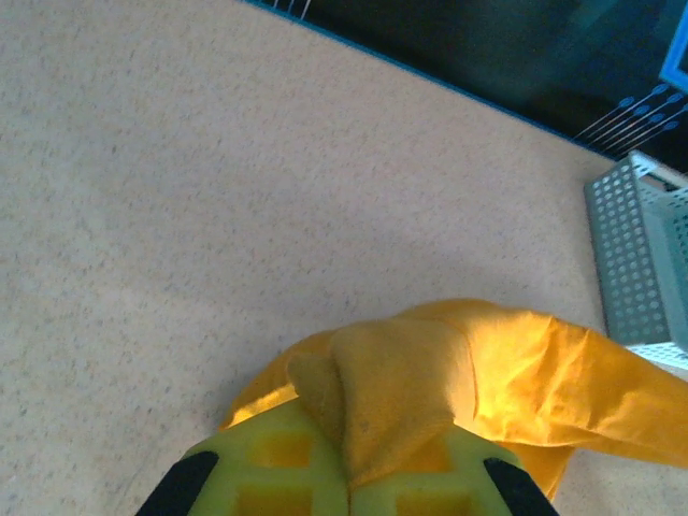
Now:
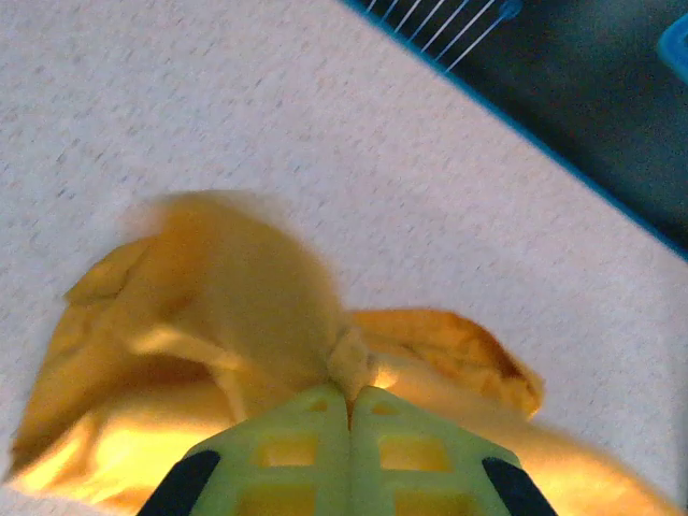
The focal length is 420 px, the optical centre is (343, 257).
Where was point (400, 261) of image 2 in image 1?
[302, 177]
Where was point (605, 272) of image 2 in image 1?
[485, 153]
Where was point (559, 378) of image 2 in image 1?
[470, 244]
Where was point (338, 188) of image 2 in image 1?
[229, 128]
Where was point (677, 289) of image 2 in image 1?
[549, 156]
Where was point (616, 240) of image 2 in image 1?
[487, 127]
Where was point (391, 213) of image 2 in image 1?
[283, 140]
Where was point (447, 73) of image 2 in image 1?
[303, 22]
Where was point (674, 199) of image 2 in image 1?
[520, 81]
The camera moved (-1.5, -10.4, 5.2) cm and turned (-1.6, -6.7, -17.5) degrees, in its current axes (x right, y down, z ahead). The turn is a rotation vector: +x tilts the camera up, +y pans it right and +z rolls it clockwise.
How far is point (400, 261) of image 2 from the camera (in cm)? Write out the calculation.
In image 1: (302, 177)
Lens distortion: small
With the camera's turn undone = (302, 177) rotated by (1.6, 6.7, 17.5) degrees = (378, 164)
Parallax in y = 164 - 261 = -97 px
Pixels from centre = 164 - 257 = -93 px
Depth = (focal length * move down - pixels from centre * move ahead) / parallax = (420 * (-10.4) - (-93) * 5.2) / (-97) = (-4368 - (-483.6)) / (-97) = -3884.4 / (-97) = 40.0 cm
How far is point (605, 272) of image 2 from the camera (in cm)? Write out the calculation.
In image 1: (485, 153)
Lens distortion: small
With the camera's turn undone = (485, 153) rotated by (1.6, 6.7, 17.5) degrees = (571, 193)
Parallax in y = 193 - 272 = -79 px
Pixels from centre = 193 - 257 = -64 px
Depth = (focal length * move down - pixels from centre * move ahead) / parallax = (420 * (-10.4) - (-64) * 5.2) / (-79) = (-4368 - (-332.8)) / (-79) = -4035.2 / (-79) = 51.1 cm
